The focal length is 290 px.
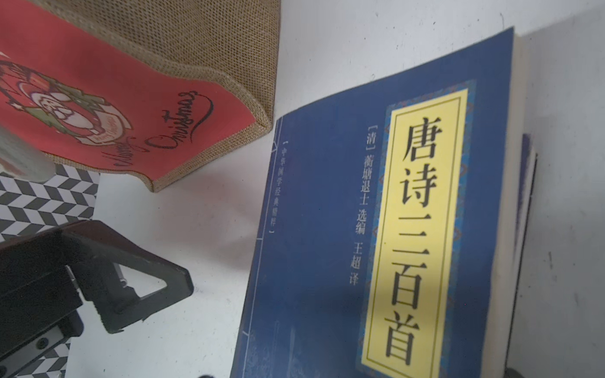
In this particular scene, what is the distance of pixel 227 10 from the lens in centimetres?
23.2

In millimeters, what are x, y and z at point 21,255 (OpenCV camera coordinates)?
(-136, 32, 154)

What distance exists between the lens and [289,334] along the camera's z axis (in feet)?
0.40

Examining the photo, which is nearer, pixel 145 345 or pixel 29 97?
pixel 29 97

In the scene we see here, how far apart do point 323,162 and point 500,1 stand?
0.347ft

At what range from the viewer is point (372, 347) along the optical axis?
8.9 cm

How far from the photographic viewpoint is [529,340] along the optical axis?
9.2 cm

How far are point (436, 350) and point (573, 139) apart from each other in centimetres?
9.0

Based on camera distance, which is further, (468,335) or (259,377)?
(259,377)

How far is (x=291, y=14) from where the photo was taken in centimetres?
25.7

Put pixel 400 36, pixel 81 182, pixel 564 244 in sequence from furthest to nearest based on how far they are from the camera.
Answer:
pixel 81 182 > pixel 400 36 > pixel 564 244

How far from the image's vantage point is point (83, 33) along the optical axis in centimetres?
18.8

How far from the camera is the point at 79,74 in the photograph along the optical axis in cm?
21.5

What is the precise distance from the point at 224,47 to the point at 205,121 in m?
0.06

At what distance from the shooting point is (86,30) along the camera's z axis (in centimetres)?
16.3

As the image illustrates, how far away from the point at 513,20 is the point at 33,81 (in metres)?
0.29

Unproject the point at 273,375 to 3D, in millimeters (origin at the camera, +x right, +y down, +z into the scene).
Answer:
(-12, 75, 119)

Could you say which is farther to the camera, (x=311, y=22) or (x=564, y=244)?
(x=311, y=22)

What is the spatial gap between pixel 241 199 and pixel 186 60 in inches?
3.92

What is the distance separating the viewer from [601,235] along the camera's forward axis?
0.09m

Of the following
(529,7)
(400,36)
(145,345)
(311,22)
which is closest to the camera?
(529,7)

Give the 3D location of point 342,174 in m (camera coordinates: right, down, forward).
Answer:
(0.018, -0.005, 0.126)

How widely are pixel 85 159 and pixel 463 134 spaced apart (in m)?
0.34
